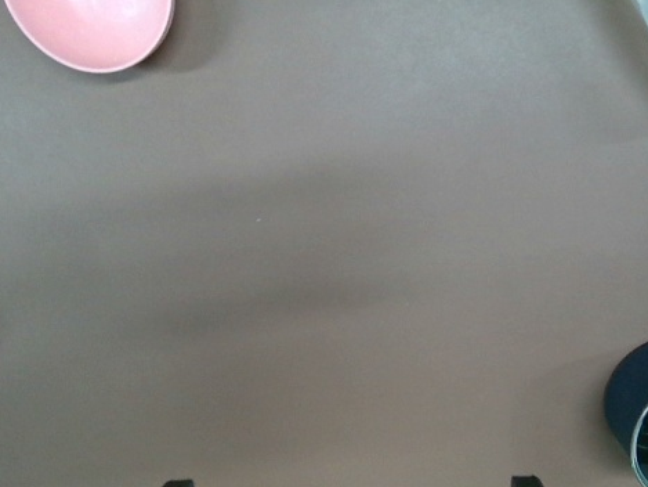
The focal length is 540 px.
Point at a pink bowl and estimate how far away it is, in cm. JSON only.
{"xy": [98, 11], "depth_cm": 46.5}
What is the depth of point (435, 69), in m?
0.500
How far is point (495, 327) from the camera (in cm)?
58.8
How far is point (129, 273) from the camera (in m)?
0.558
